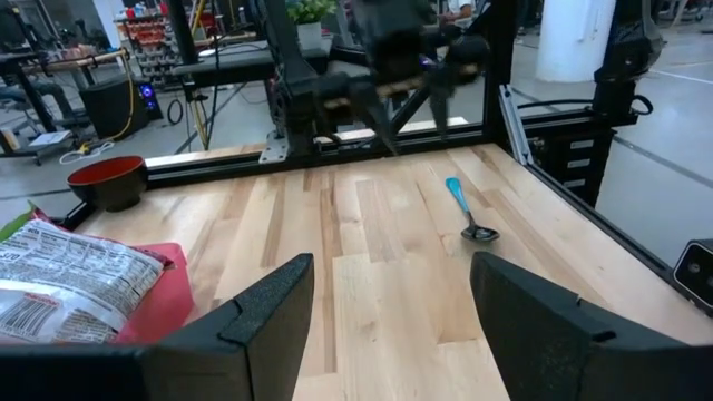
**Next: the spot at pixel [152, 41] or the spot at pixel [254, 57], which is closer to the camera?**
the spot at pixel [254, 57]

**What's the 3D distance the spot at pixel [287, 38] to the spot at pixel [216, 251]?**
roughly 358 millimeters

**Of the spot at pixel [222, 82] and the spot at pixel [216, 251], which one is farther from the camera?**
the spot at pixel [222, 82]

**The spot at pixel [530, 207] and the spot at pixel [152, 41]: distance?**
roughly 5444 millimeters

**The spot at pixel [651, 212] is how far from the camera?**
roughly 1868 millimeters

